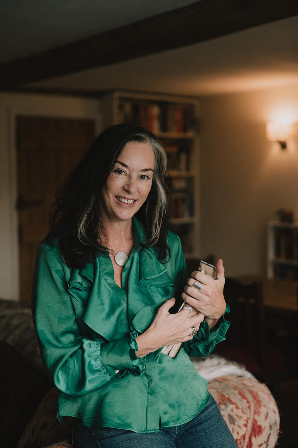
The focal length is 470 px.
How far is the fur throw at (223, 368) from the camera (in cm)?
209.2
